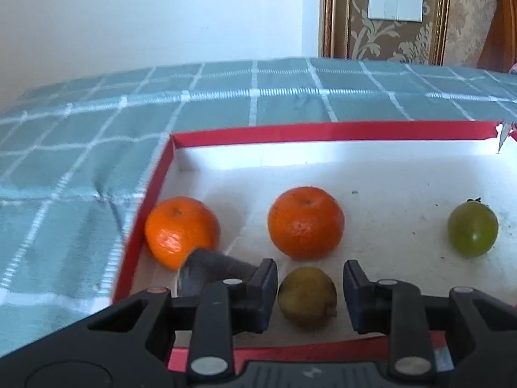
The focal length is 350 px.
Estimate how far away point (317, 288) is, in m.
0.158
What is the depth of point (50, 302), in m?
0.158
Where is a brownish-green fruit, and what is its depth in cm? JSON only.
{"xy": [307, 296], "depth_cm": 15.5}
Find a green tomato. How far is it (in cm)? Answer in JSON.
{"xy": [472, 228], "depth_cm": 19.6}
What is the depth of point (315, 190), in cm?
20.4
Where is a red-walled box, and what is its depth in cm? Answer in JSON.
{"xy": [330, 131], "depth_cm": 28.7}
